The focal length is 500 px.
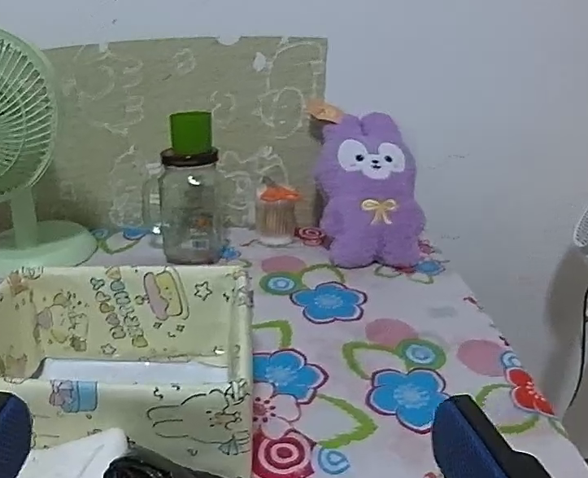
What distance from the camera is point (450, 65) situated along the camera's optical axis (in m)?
0.694

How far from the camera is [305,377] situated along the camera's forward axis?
1.366ft

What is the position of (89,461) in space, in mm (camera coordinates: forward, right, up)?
(233, -107, -119)

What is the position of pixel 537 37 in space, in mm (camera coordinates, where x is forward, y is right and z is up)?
(684, 393, 316)

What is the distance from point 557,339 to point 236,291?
30.95 inches

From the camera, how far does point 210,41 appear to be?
0.661 metres

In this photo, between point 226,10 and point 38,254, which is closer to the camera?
point 38,254

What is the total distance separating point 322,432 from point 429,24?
0.584 meters

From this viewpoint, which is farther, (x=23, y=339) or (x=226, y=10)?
(x=226, y=10)

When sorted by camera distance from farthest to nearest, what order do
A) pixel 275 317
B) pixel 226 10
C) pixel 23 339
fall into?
pixel 226 10 → pixel 275 317 → pixel 23 339

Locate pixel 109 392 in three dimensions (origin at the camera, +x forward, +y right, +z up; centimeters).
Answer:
(24.5, -9.7, -8.2)

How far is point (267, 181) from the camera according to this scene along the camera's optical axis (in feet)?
2.426

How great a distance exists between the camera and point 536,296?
0.845m

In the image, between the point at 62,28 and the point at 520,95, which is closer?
the point at 62,28

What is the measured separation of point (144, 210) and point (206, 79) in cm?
22.0

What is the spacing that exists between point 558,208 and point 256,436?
2.252 feet

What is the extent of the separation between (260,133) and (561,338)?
699mm

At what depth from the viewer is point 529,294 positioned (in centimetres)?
84.3

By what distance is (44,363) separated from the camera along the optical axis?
1.284 ft

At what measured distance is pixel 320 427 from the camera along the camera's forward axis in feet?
1.176

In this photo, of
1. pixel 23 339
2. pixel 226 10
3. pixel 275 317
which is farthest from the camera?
pixel 226 10

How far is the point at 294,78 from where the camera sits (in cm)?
68.9

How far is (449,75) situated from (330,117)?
0.651 feet
